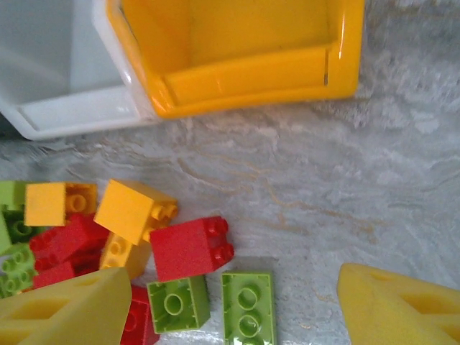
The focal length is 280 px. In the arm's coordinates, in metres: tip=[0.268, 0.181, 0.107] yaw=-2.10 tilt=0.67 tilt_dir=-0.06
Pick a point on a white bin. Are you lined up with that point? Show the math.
White bin: pixel (62, 88)
Going straight down, the gripper lands at: (282, 247)
Gap right in the image ≈ -0.180 m
Gap up in the image ≈ 0.131 m
Image right, in the arm's axes = (cos(yaw), sin(yaw)) = (cos(-2.10), sin(-2.10)) = (-0.505, -0.863)
Image up, in the arm's axes = (-sin(yaw), cos(yaw)) = (0.863, -0.505)
Move = gap right · image right + gap up · image up = -0.180 · (-0.505, -0.863) + 0.131 · (0.863, -0.505) = (0.204, 0.089) m
Goal = tip + move = (0.268, 0.181) + (0.204, 0.089) = (0.472, 0.270) m
Distance to move = √(0.204² + 0.089²) = 0.223 m
Lined up (within 0.02 m)? 0.223 ≥ 0.02, so no
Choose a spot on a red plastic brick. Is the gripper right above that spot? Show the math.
Red plastic brick: pixel (192, 248)
Going straight down, the gripper lands at: (282, 247)
Gap right in the image ≈ -0.048 m
Gap up in the image ≈ 0.002 m
Image right, in the arm's axes = (cos(yaw), sin(yaw)) = (cos(-2.10), sin(-2.10)) = (-0.505, -0.863)
Image up, in the arm's axes = (-sin(yaw), cos(yaw)) = (0.863, -0.505)
Move = gap right · image right + gap up · image up = -0.048 · (-0.505, -0.863) + 0.002 · (0.863, -0.505) = (0.026, 0.040) m
Goal = tip + move = (0.268, 0.181) + (0.026, 0.040) = (0.294, 0.221) m
Distance to move = √(0.026² + 0.040²) = 0.048 m
Lined up (within 0.02 m)? 0.048 ≥ 0.02, so no
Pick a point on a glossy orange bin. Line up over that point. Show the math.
Glossy orange bin: pixel (202, 55)
Going straight down, the gripper lands at: (282, 247)
Gap right in the image ≈ -0.052 m
Gap up in the image ≈ 0.138 m
Image right, in the arm's axes = (cos(yaw), sin(yaw)) = (cos(-2.10), sin(-2.10)) = (-0.505, -0.863)
Image up, in the arm's axes = (-sin(yaw), cos(yaw)) = (0.863, -0.505)
Move = gap right · image right + gap up · image up = -0.052 · (-0.505, -0.863) + 0.138 · (0.863, -0.505) = (0.145, -0.025) m
Goal = tip + move = (0.268, 0.181) + (0.145, -0.025) = (0.413, 0.156) m
Distance to move = √(0.145² + (-0.025)²) = 0.147 m
Lined up before moving (within 0.02 m)? 0.147 ≥ 0.02, so no
